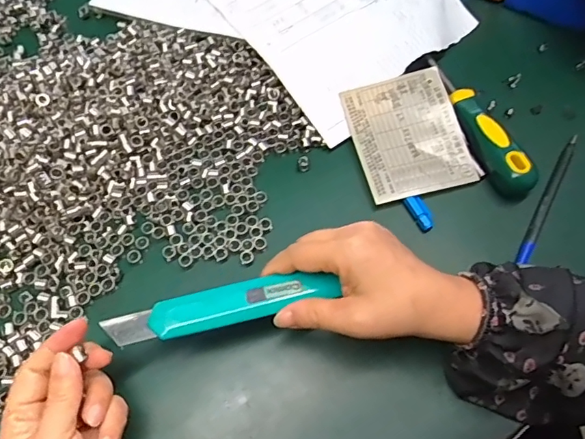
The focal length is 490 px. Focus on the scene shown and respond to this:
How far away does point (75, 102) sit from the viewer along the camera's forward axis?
423 millimetres

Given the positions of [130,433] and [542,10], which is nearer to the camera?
[130,433]

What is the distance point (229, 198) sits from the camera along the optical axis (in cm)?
39.9

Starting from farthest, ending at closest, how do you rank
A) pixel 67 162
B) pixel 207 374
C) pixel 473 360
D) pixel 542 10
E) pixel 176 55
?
pixel 542 10 → pixel 176 55 → pixel 67 162 → pixel 207 374 → pixel 473 360

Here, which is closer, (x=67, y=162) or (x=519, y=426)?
(x=519, y=426)

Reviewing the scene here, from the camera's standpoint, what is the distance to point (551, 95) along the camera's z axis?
1.639 ft

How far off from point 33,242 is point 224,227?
150 millimetres

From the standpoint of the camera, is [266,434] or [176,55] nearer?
[266,434]

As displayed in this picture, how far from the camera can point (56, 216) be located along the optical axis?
38.9 cm

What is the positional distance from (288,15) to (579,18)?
28.3cm

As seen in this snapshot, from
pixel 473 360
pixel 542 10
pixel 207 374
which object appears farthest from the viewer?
pixel 542 10

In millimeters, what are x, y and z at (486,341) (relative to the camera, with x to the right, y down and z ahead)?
(118, 74, 295)

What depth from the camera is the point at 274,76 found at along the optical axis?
44.0 cm

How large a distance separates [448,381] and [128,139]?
31.5cm

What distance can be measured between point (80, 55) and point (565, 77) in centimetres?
47.2

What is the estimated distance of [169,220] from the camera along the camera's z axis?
1.285 feet

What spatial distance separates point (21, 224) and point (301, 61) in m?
0.273

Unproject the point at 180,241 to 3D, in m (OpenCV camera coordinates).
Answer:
(-0.088, 0.017, 0.384)

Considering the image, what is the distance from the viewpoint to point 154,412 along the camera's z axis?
33.9 centimetres

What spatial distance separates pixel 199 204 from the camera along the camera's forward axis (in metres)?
0.397

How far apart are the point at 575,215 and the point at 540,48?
9.49 inches

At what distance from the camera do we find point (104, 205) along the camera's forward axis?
0.398 metres

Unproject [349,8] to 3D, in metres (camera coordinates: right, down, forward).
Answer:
(0.054, -0.200, 0.464)
